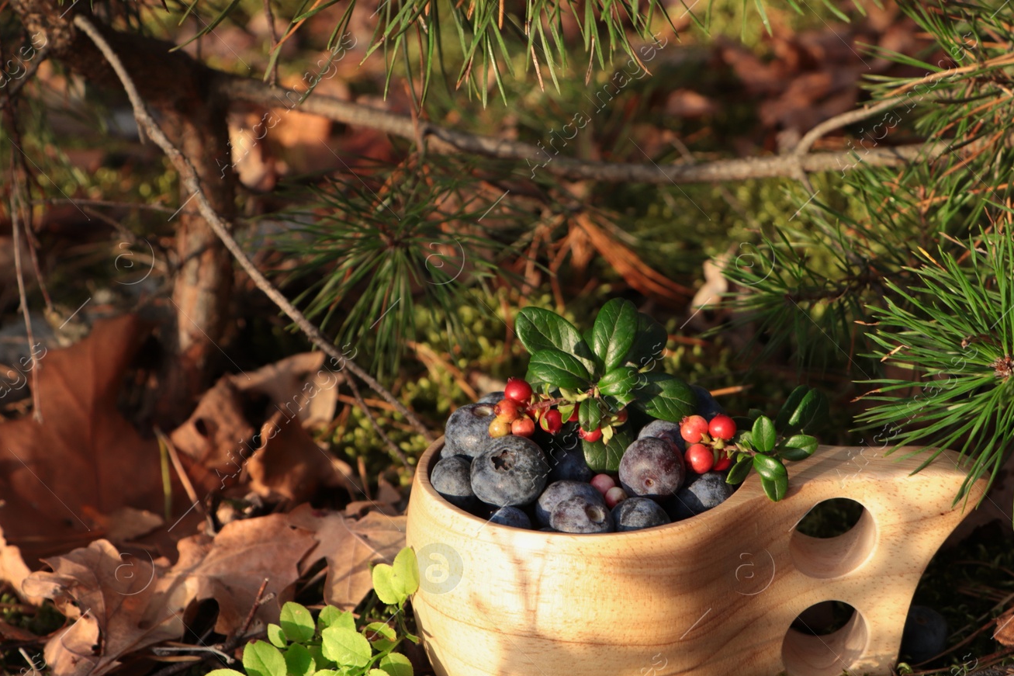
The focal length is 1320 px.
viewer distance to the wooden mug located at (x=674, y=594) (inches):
12.2
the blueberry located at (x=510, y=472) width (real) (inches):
0.7
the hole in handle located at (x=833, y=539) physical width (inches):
1.0
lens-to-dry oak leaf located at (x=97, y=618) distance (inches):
14.1
